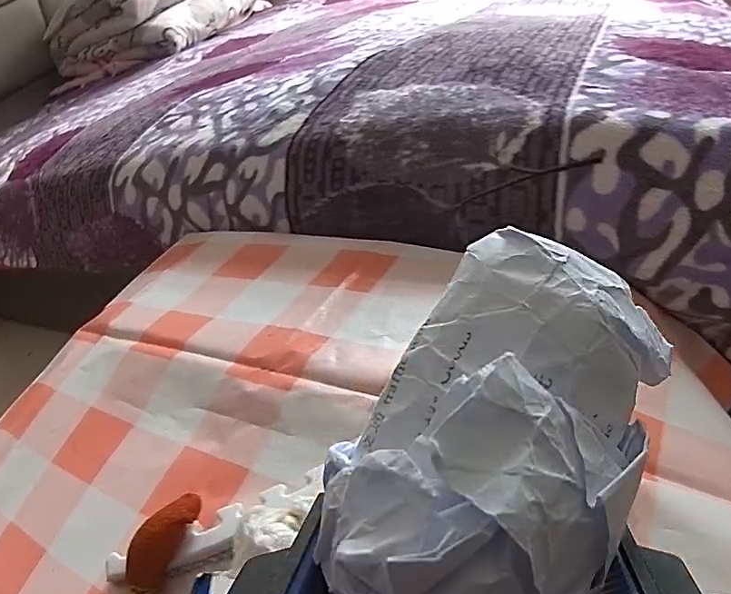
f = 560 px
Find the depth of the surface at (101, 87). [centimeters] 137.7 cm
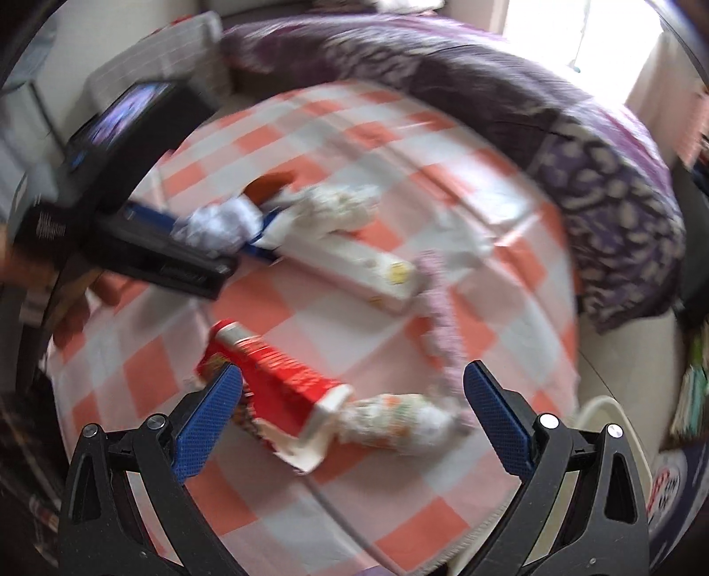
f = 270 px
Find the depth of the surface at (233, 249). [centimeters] 20.4 cm
